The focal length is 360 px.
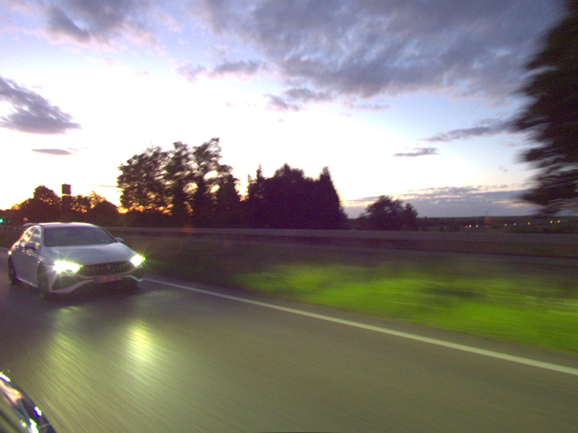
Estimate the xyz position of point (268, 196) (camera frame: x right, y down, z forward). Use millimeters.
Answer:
(-2087, -2066, 37637)

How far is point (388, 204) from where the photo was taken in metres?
61.3

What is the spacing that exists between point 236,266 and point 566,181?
52.5ft

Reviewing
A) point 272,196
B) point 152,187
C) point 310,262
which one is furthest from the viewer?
point 152,187

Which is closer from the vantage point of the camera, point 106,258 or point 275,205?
point 106,258

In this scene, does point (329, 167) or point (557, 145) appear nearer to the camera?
point (557, 145)

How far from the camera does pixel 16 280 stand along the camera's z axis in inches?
379

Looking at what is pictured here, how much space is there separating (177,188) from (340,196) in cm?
1628

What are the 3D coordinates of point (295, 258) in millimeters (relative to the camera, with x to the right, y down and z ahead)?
(154, 935, 8281)

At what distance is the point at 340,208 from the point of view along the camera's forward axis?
34.3 meters

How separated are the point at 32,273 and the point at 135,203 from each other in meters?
37.1

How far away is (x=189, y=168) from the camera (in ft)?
119

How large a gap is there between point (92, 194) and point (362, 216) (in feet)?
139

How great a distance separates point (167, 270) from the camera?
9861 mm

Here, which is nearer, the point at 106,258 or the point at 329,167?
the point at 106,258

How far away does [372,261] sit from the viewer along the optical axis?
7.35 metres

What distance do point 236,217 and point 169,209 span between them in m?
13.7

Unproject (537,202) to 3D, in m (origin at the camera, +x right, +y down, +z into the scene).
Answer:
(12.97, -0.73, 18.44)

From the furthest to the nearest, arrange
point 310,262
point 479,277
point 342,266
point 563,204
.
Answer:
1. point 563,204
2. point 310,262
3. point 342,266
4. point 479,277

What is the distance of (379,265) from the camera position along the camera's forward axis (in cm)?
730

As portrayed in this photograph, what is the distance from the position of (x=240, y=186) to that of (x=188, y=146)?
6.47 m

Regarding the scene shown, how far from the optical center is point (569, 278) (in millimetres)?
6040

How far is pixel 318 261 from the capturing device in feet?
23.8
